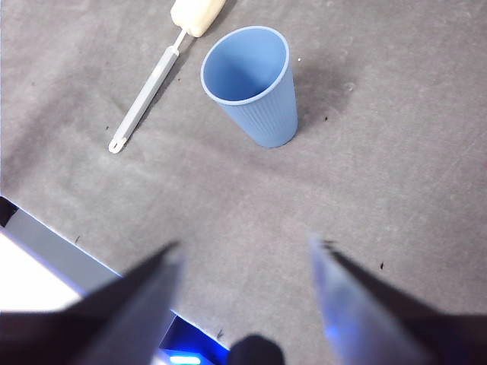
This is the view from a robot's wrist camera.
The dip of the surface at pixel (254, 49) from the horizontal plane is 88 deg.
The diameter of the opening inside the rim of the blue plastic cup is 77 millimetres.
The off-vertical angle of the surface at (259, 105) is 5 deg.
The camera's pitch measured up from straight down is 29 deg.
